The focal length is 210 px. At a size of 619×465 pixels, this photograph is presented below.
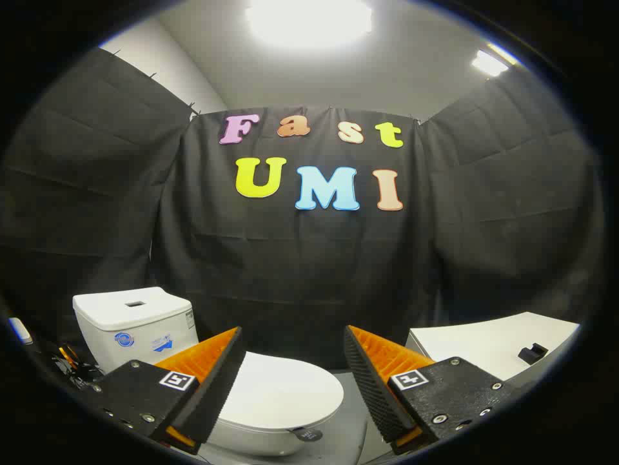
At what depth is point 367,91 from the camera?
173.9cm

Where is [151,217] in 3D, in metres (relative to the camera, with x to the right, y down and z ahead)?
(-0.952, -0.113, 1.017)

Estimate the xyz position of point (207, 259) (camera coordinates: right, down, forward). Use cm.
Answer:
(-56.2, 16.9, 105.9)

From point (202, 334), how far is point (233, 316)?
0.822 ft

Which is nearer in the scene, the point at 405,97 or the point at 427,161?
the point at 427,161

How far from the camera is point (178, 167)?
1149 millimetres

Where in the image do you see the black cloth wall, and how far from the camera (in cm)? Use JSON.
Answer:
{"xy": [294, 271], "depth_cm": 108.7}

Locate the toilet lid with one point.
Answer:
(281,391)

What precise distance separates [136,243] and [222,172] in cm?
71.5

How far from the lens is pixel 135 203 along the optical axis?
904 mm

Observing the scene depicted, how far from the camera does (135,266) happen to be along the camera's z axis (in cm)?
87.9

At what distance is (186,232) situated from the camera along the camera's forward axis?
1.08m

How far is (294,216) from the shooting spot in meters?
1.15

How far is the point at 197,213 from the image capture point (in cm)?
110.1

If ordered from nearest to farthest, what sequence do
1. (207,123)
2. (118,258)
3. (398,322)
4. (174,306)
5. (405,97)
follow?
(174,306), (118,258), (398,322), (207,123), (405,97)

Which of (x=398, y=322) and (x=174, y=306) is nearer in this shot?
(x=174, y=306)

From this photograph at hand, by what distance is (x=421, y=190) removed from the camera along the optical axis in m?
1.16

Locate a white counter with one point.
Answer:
(494,342)

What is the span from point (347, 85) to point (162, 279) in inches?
102.25

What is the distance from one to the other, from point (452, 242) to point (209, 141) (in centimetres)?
165.7
